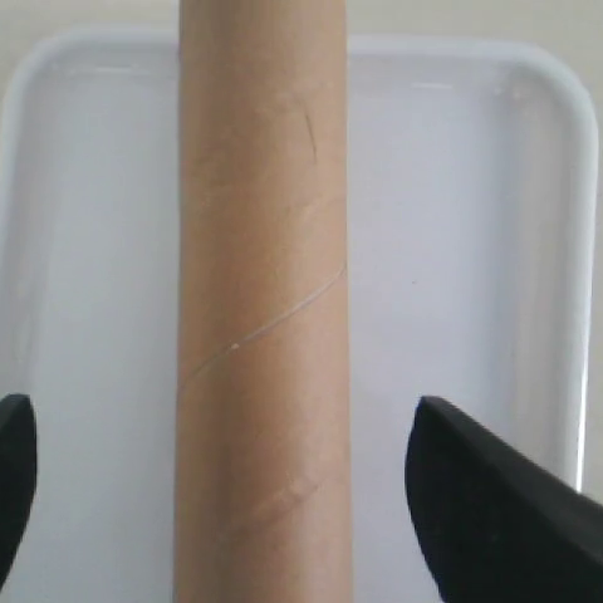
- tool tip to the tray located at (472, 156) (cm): 14
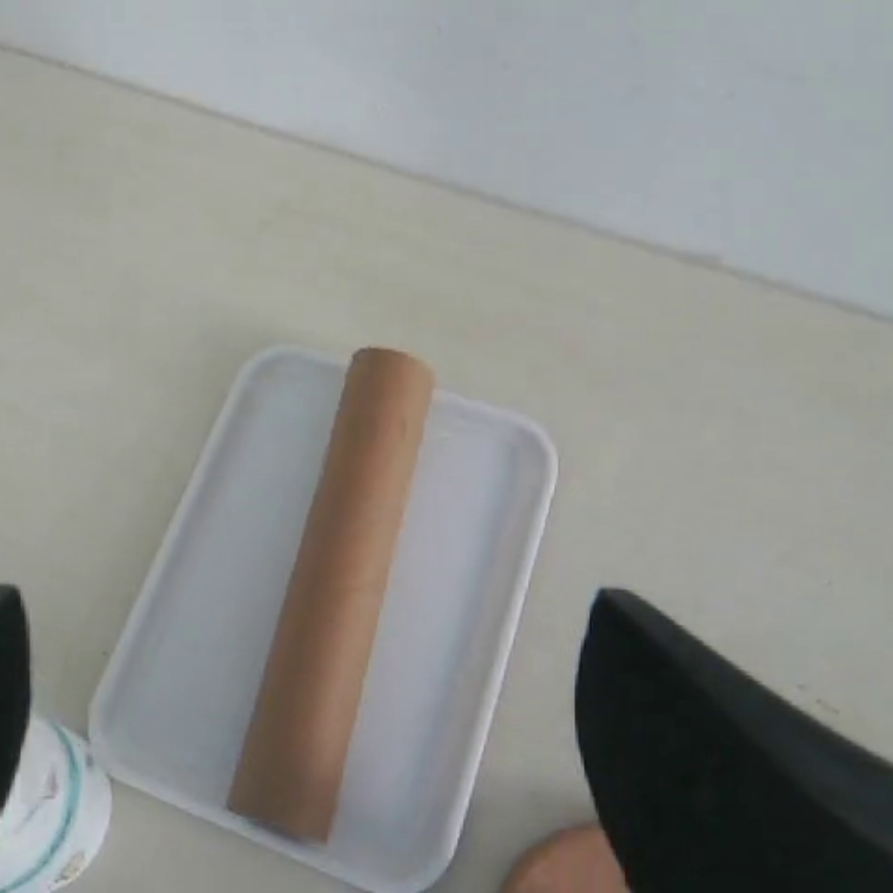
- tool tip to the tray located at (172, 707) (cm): 40
